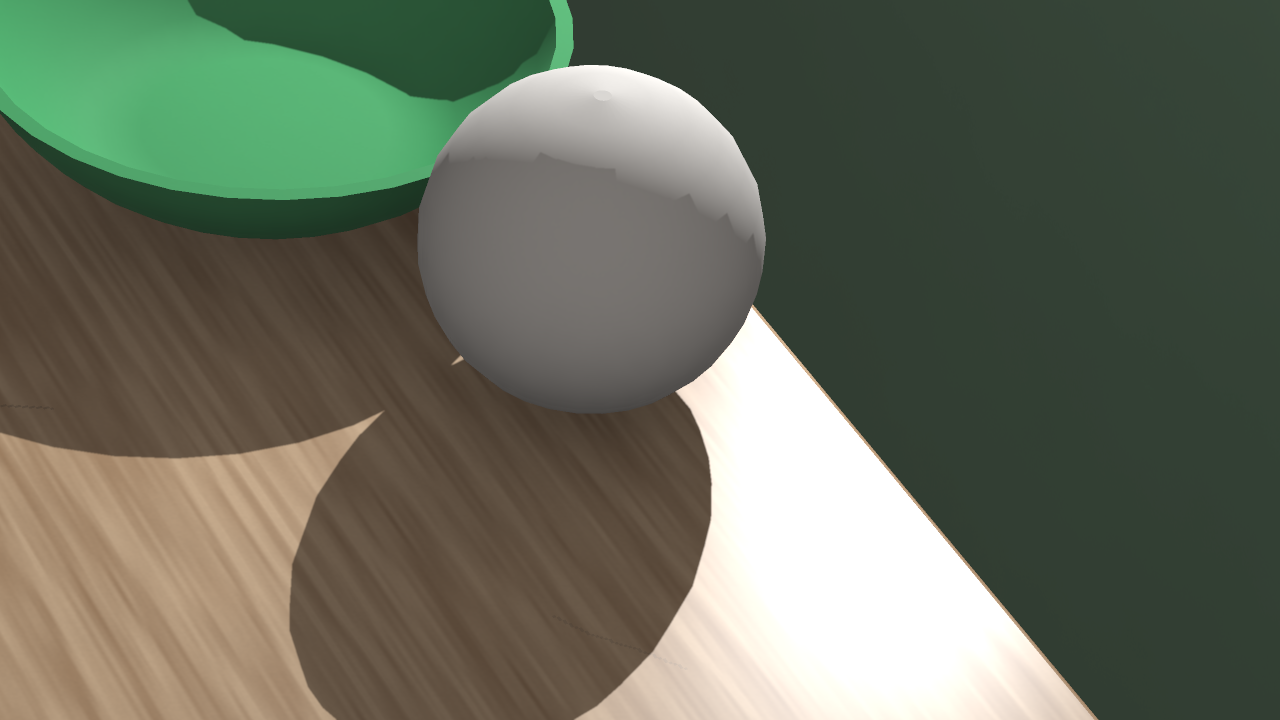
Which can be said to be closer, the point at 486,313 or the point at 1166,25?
the point at 486,313

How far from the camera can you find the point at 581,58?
151.9cm

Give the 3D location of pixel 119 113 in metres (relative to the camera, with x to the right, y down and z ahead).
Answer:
(-0.092, -0.044, 0.788)

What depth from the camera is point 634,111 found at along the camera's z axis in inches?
27.86

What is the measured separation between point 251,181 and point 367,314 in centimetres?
3.8

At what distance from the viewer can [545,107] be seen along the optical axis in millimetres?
708

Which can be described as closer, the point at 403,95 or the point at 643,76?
the point at 643,76

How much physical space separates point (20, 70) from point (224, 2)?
0.163 ft

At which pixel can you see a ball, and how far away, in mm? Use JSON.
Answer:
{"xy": [591, 239], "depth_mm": 698}

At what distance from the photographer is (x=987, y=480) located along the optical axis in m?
1.322

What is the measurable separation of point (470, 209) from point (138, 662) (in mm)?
90

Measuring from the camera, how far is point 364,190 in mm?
736

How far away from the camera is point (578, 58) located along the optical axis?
1521 mm

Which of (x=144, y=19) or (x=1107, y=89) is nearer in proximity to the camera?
(x=144, y=19)

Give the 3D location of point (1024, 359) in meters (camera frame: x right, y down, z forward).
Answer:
(0.111, 0.000, 1.284)

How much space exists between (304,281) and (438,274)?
52mm

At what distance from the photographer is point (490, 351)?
712 mm

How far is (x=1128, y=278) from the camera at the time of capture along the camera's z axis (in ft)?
4.003
